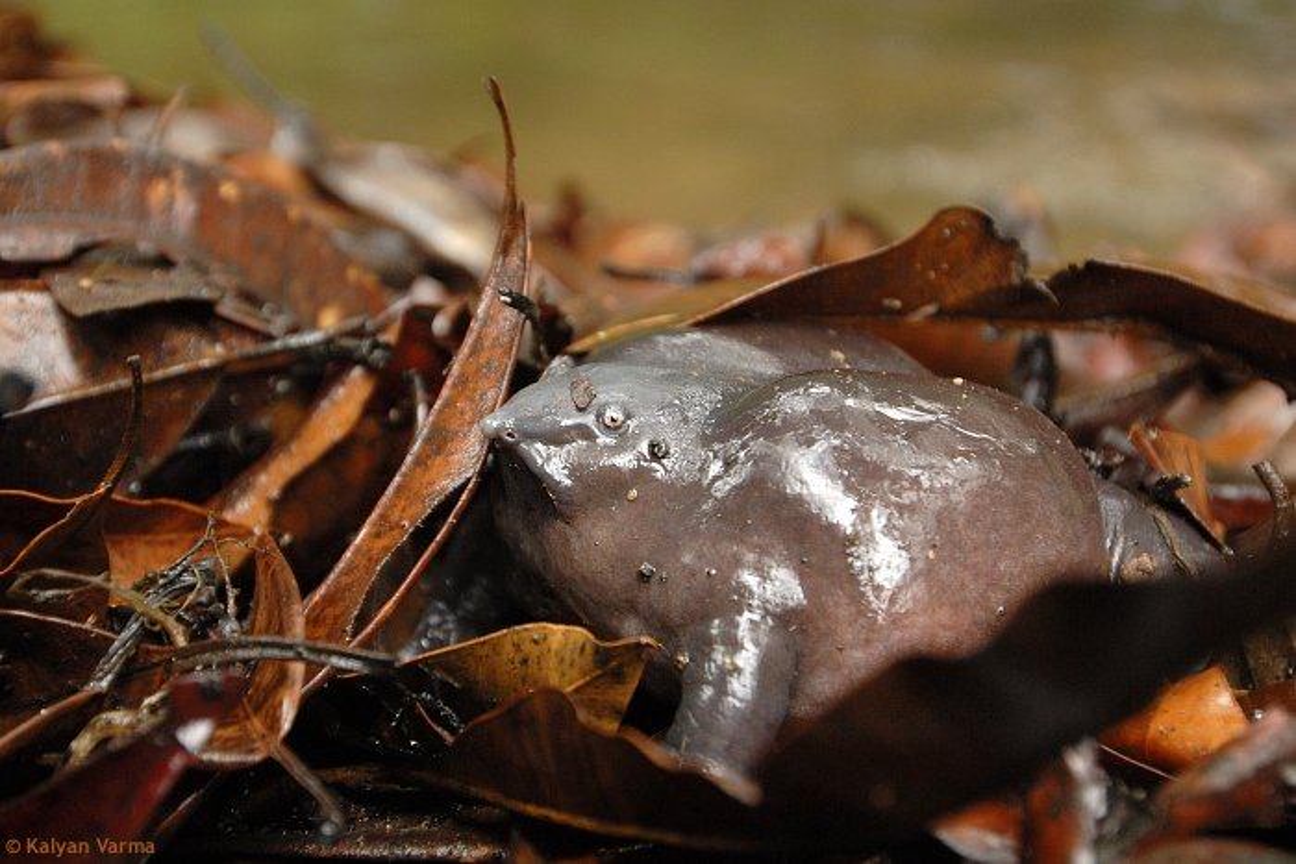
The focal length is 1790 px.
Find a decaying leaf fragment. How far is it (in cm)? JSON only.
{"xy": [439, 432], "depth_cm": 19.2}
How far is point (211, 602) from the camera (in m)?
0.185
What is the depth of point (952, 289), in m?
0.214
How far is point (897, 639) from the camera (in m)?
0.170
